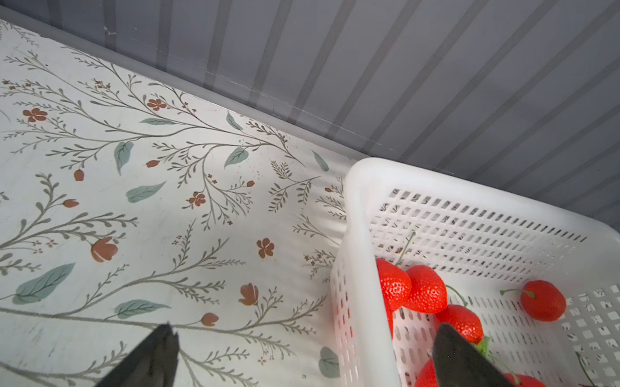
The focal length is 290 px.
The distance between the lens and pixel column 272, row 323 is 9.0in.
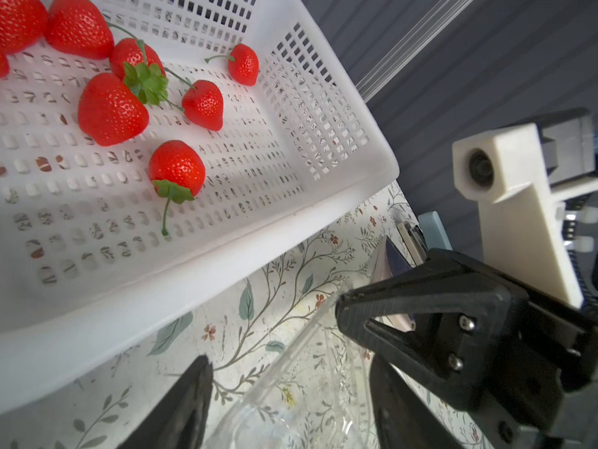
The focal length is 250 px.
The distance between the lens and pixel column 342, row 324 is 5.1in.
